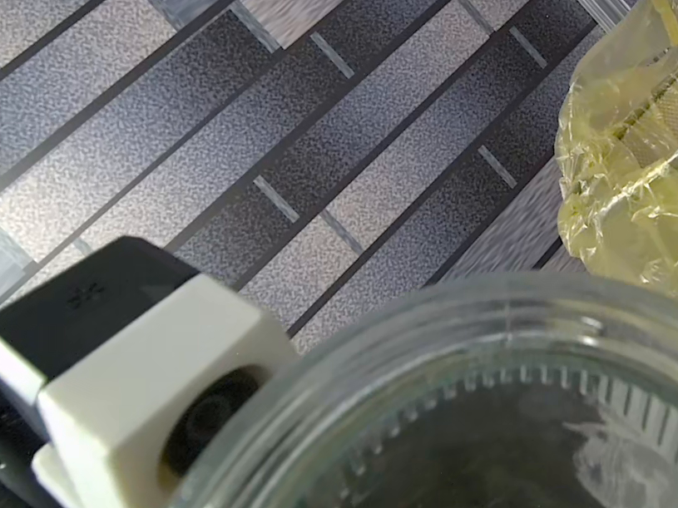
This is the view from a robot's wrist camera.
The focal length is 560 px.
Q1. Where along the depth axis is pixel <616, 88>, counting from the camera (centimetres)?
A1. 42.1 cm

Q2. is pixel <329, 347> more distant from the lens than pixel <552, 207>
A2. nope

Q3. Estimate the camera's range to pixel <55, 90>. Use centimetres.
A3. 78.4 cm

